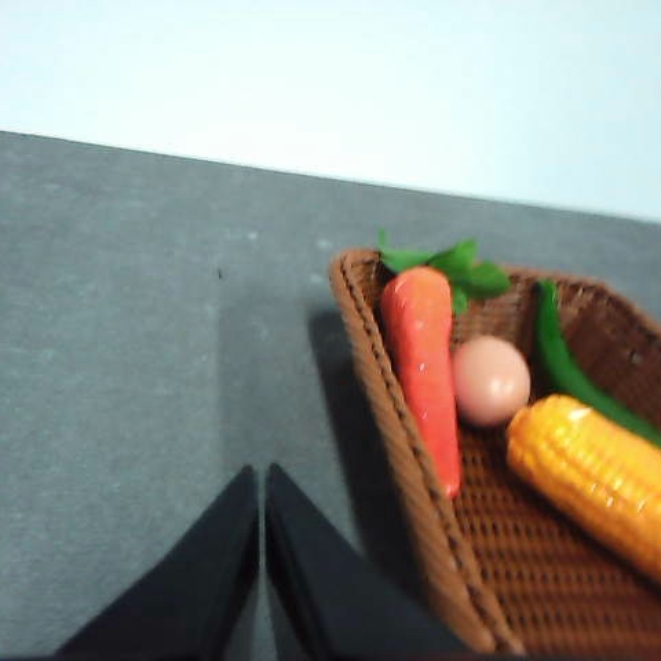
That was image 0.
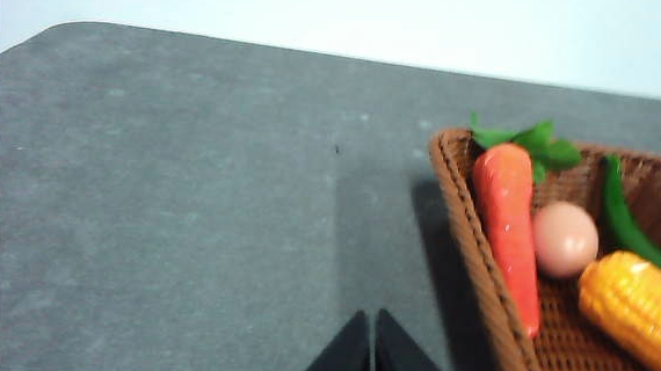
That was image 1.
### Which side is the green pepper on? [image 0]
right

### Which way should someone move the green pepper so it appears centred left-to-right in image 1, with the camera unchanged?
left

